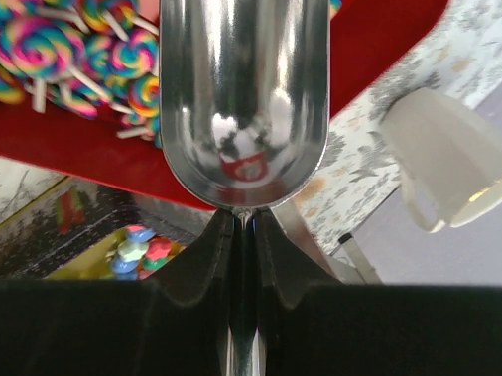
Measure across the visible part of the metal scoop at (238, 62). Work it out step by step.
Physical size ≈ 5.2 cm
Edge pixels: (161, 62), (327, 62)
Size in the image = 327 − 161 = 166 px
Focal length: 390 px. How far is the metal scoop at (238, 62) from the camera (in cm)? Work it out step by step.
Distance = focal length × physical size ÷ size in the image = 390 × 5.2 ÷ 166 = 12.2 cm
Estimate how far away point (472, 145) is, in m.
0.311
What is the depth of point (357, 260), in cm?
56.4
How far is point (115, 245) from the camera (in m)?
0.317
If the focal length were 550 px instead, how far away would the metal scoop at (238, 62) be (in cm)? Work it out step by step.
Distance = focal length × physical size ÷ size in the image = 550 × 5.2 ÷ 166 = 17.2 cm
